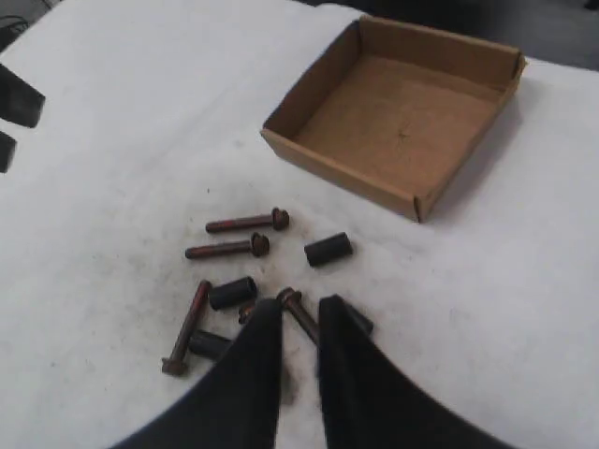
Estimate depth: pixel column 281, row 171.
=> 41.0 cm
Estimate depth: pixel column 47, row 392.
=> 36.5 cm
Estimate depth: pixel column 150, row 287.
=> 38.7 cm
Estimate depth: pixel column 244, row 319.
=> 33.1 cm
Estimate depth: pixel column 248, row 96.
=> 47.2 cm
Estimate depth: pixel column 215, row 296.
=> 34.6 cm
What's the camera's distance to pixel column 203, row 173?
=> 43.6 cm
